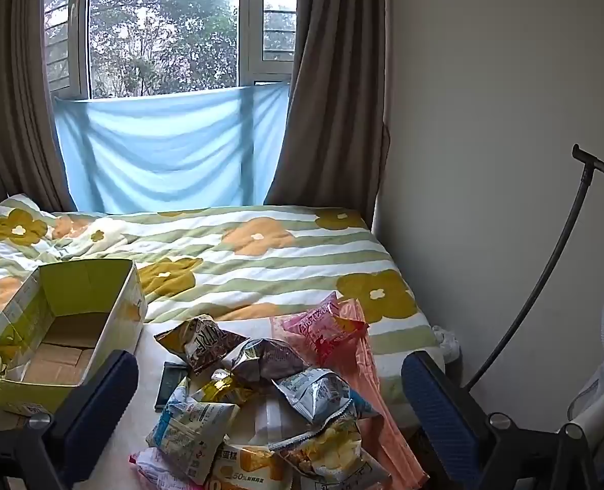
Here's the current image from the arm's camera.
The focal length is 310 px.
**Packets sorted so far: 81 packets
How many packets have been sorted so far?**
81 packets

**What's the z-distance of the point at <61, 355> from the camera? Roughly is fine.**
43 centimetres

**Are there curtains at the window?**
Yes, there are

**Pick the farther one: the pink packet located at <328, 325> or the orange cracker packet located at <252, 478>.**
the pink packet

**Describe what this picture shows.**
A pile of shiny snack packets lies between two dark gripper fingers beside an open green box, with a flowery striped bed and a curtained window behind.

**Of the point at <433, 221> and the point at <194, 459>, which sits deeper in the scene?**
the point at <433, 221>

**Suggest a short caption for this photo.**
A heap of snack bags waits next to an empty box in a bedroom.

